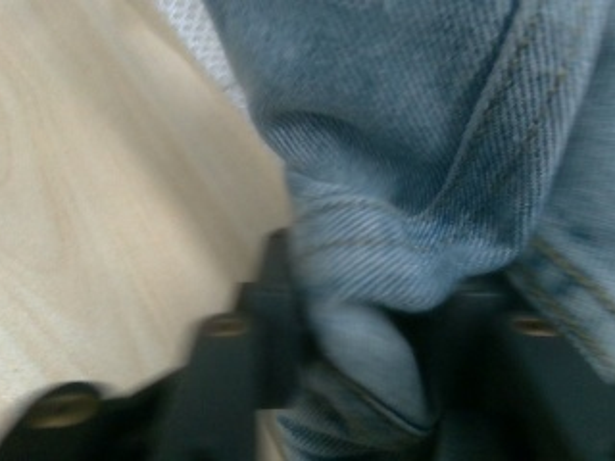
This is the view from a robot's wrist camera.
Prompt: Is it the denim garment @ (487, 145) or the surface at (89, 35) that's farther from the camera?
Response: I'd go with the surface at (89, 35).

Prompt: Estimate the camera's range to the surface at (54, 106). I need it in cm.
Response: It's 13.0 centimetres away.

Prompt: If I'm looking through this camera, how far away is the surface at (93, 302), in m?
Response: Maybe 0.118 metres.

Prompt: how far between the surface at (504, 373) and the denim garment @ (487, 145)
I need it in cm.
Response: roughly 3.8 centimetres

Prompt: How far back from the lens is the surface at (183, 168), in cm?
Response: Roughly 13.1 centimetres from the viewpoint.

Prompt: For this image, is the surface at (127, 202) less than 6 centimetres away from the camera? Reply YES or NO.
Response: NO

